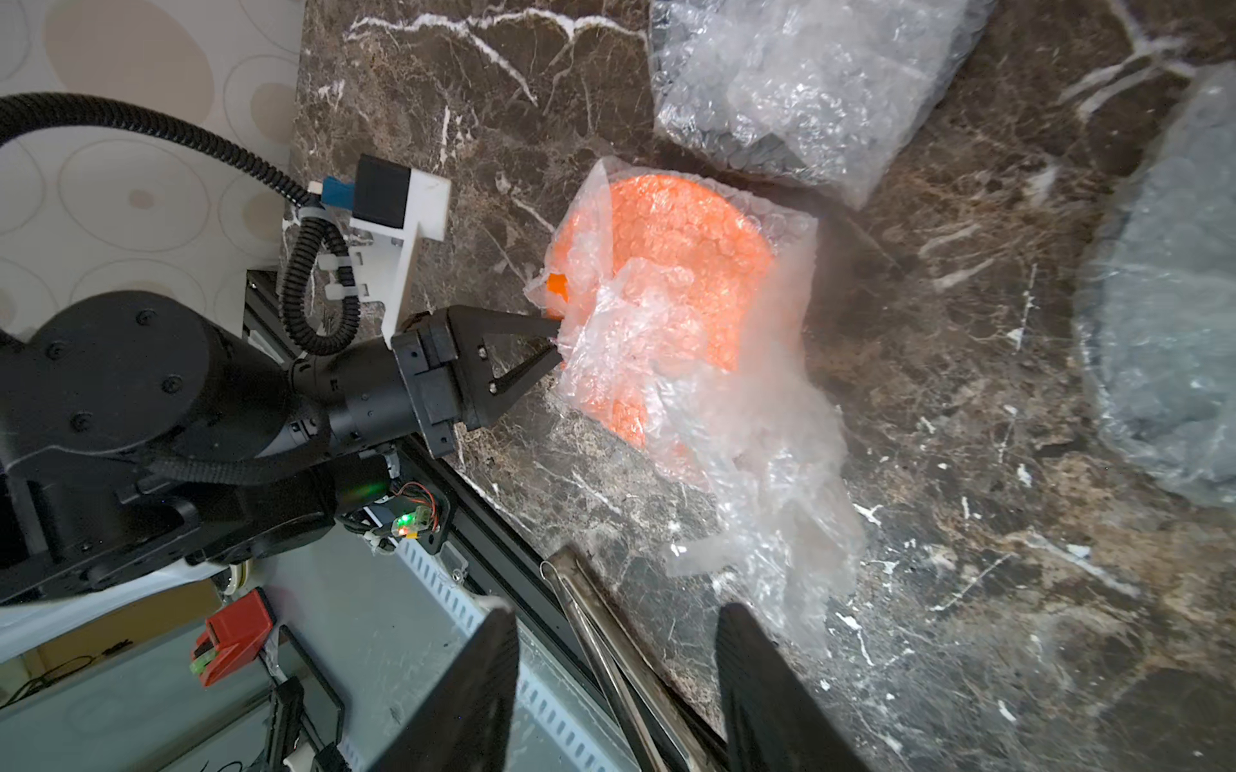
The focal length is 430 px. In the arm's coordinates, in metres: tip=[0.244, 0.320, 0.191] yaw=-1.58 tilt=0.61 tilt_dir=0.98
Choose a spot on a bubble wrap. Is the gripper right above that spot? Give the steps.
Bubble wrap: at (795, 89)
Where the gripper would land: (775, 436)
Gap right in the image ≈ 0.006 m
Gap up in the image ≈ 0.158 m
Image right, in the arm's axes = (cos(yaw), sin(yaw)) = (cos(-1.58), sin(-1.58)) = (-0.009, -1.000)
Image up, in the arm's axes = (-sin(yaw), cos(yaw)) = (1.000, -0.009)
Move = gap right × image right + gap up × image up = 0.006 × (-0.009, -1.000) + 0.158 × (1.000, -0.009) = (0.158, -0.007) m
Target = tip + move = (0.244, 0.320) + (0.158, -0.007) = (0.402, 0.313) m
Length of the move = √(0.158² + (-0.007)²) = 0.158 m
Lined up (within 0.02 m)? 0.158 ≥ 0.02, so no
